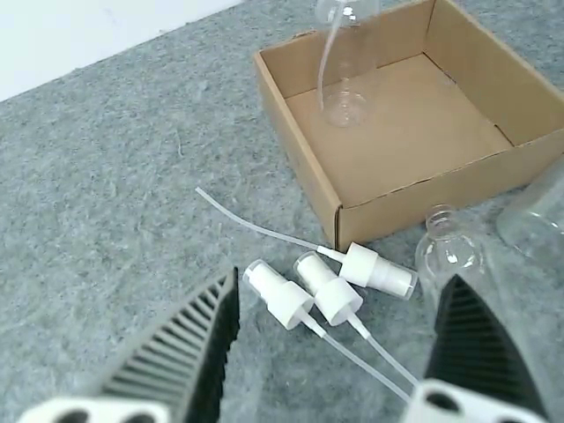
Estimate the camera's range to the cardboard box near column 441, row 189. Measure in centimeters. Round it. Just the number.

25

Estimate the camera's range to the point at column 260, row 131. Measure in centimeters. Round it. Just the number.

35

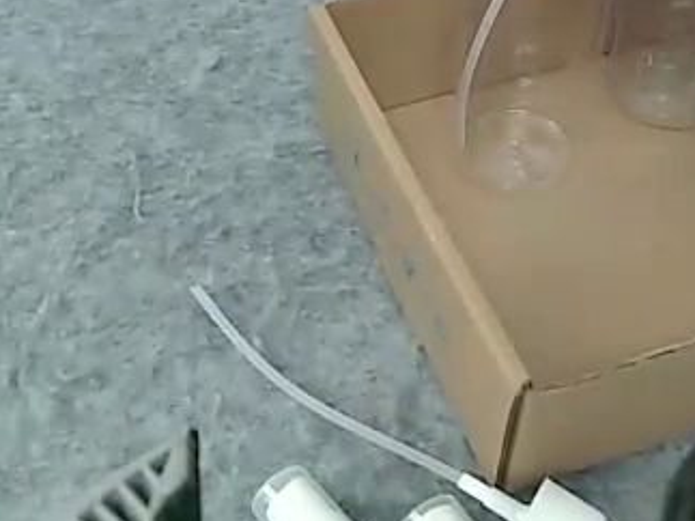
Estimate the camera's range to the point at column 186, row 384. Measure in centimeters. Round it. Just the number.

31

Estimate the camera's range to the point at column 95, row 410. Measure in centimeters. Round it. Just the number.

30

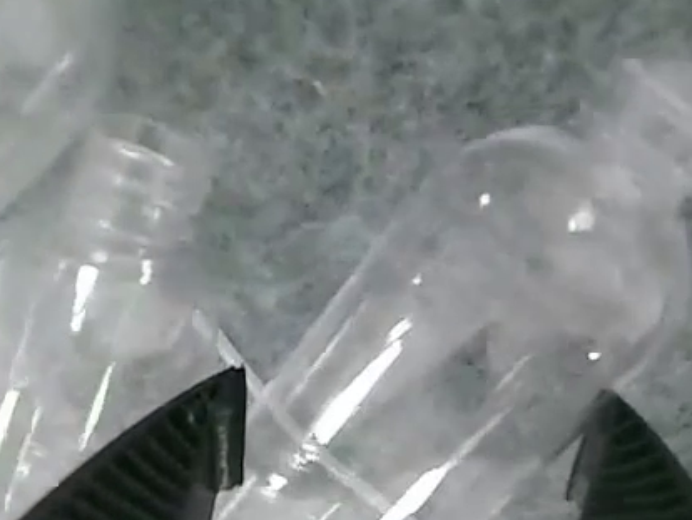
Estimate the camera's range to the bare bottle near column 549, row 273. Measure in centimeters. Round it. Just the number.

14

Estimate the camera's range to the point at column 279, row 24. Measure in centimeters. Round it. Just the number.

12

